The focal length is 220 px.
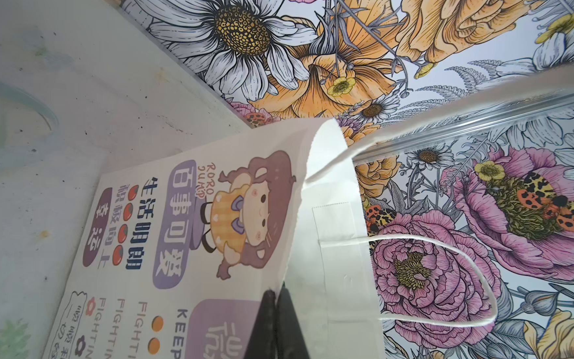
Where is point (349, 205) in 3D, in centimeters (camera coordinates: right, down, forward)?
(6.7, 2.6, 24.5)

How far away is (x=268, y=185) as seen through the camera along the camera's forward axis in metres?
0.134

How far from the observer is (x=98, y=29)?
0.950ft

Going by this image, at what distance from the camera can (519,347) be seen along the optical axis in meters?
0.542

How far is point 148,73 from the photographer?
345mm

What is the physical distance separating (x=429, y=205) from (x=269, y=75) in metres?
0.597

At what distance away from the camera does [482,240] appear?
24.57 inches

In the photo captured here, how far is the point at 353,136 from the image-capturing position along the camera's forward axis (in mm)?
737

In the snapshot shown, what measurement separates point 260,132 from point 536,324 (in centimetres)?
78.5

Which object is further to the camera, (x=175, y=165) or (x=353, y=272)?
(x=353, y=272)

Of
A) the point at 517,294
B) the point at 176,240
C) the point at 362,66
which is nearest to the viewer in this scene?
the point at 176,240

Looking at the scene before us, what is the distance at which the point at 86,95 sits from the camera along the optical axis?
26.0cm

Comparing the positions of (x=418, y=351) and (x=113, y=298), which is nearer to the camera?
(x=113, y=298)

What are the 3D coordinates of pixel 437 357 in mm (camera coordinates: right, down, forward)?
(392, 434, 598)

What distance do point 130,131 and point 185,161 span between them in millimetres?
182

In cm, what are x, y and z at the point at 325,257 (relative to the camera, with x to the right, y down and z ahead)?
(4.3, 8.2, 25.1)

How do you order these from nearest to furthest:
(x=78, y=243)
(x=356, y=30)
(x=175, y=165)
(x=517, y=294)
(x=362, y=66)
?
(x=175, y=165), (x=78, y=243), (x=356, y=30), (x=362, y=66), (x=517, y=294)

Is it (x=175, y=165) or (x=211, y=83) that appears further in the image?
(x=211, y=83)

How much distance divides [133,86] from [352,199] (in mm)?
342

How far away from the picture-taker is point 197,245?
0.147m

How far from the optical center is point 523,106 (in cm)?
63.6

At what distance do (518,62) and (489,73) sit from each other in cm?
5.2

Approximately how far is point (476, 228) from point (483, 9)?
50.0 cm
